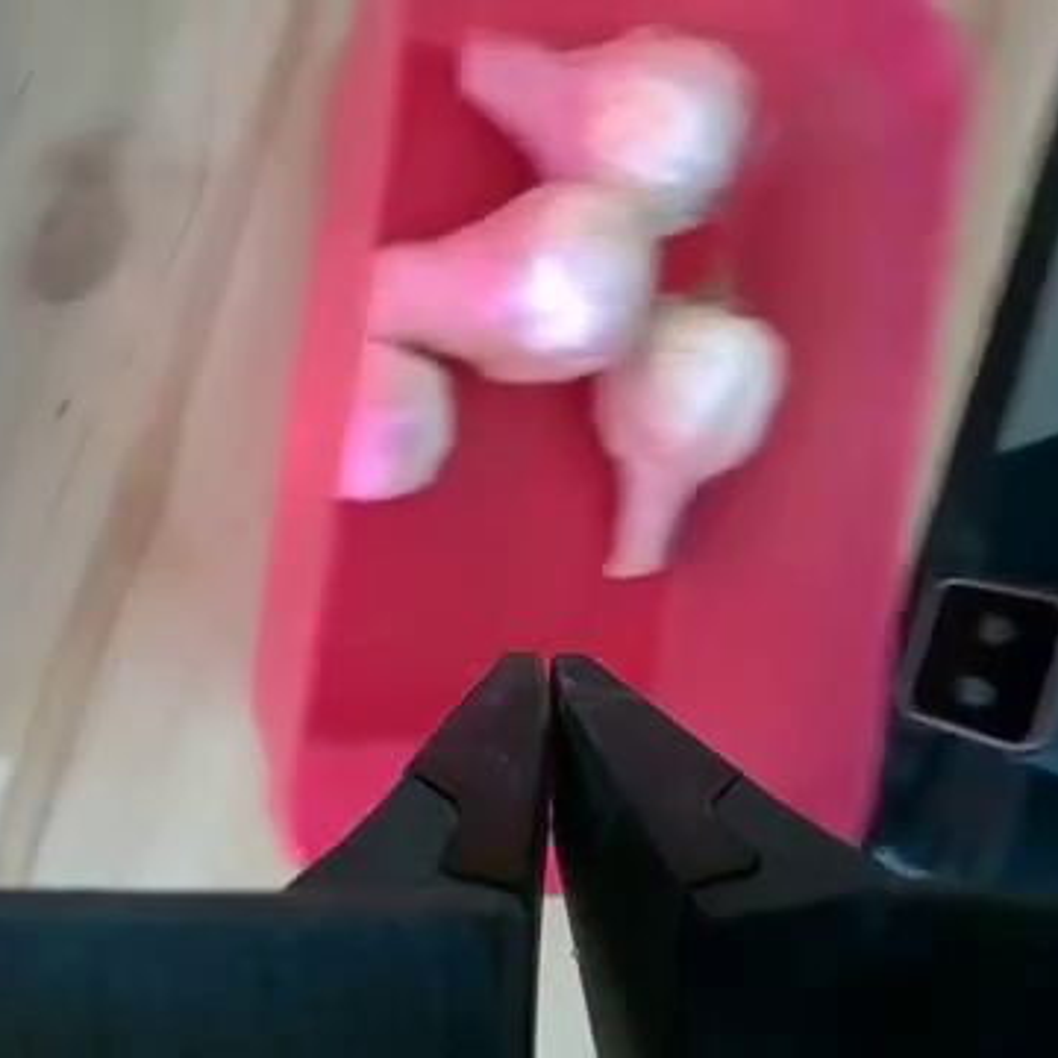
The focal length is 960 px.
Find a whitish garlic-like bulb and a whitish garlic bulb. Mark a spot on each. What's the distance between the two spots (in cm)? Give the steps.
Whitish garlic-like bulb: pixel (621, 113), depth ≈ 19.5 cm
Whitish garlic bulb: pixel (515, 295), depth ≈ 19.2 cm
Offset across the image ≈ 4.4 cm
Depth offset = 19.5 - 19.2 = 0.3 cm
Total distance = sqrt(offset across the image^2 + depth offset^2) = sqrt(4.4^2 + 0.3^2) = 4.4 cm
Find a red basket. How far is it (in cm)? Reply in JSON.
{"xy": [424, 583], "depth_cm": 22.6}
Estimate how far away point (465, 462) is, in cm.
22.7
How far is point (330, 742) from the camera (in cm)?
22.0
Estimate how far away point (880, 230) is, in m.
0.267
